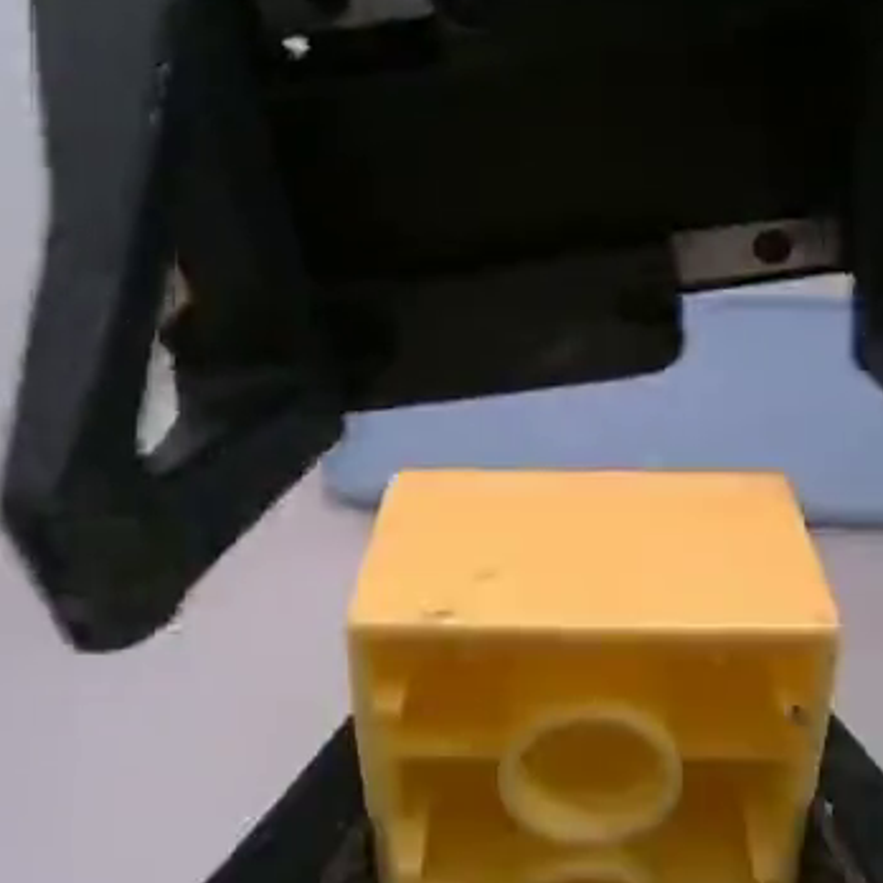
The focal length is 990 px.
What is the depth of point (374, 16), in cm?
12.8
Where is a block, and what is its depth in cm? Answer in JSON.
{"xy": [592, 655], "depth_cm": 6.4}
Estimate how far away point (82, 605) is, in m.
0.070
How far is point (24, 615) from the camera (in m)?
0.504
